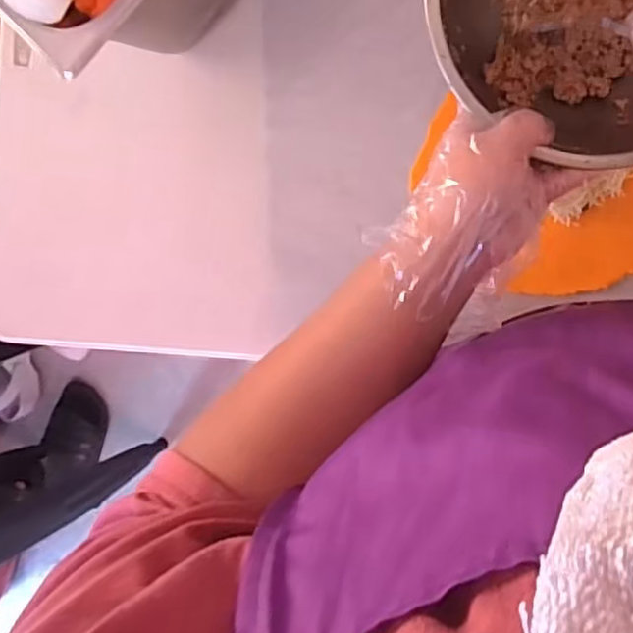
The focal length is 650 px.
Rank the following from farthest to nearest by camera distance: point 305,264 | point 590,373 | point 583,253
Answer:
1. point 305,264
2. point 583,253
3. point 590,373

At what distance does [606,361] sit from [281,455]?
0.168 m

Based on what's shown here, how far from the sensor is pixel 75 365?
1582mm

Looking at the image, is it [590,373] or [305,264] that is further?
[305,264]

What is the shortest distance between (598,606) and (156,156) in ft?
1.842

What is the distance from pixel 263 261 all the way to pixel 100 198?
0.169 meters

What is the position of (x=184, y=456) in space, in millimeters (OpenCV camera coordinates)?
(-61, 63, 374)

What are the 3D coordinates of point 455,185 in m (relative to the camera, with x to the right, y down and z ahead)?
(0.073, -0.069, 0.324)

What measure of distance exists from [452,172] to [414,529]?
18.6 centimetres

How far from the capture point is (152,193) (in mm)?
620

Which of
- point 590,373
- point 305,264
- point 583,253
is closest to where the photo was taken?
point 590,373

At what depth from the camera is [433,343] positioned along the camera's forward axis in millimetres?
356

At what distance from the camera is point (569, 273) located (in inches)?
19.75

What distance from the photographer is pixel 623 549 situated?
13.3 cm

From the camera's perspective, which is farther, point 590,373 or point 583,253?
point 583,253

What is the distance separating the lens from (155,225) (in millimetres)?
621

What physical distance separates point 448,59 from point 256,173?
0.279 metres

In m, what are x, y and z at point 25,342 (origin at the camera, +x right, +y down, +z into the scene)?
(-0.258, 0.009, 0.689)

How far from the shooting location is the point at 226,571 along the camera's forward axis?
0.785ft

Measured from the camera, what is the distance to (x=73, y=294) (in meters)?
0.664

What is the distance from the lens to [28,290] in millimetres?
676

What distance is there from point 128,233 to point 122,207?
2.5 centimetres

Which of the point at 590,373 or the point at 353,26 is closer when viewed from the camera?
the point at 590,373
